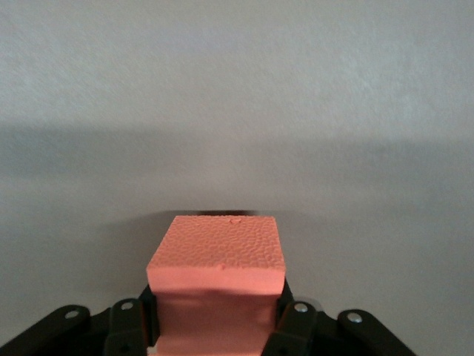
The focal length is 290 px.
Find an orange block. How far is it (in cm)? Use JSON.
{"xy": [216, 267], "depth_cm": 11.7}
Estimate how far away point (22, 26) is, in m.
0.161
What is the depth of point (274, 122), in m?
0.184
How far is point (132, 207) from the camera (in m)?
0.189
